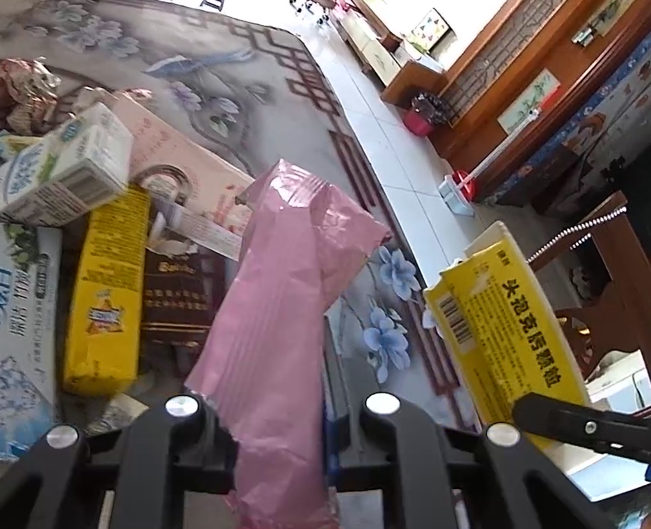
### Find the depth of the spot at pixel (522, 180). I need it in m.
Around 2.45 metres.

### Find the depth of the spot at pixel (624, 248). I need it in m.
Around 0.58 metres.

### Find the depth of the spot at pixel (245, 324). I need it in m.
Around 0.09 metres.

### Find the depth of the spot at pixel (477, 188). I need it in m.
Around 2.28 metres.

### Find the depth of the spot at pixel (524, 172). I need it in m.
Around 2.35 metres.

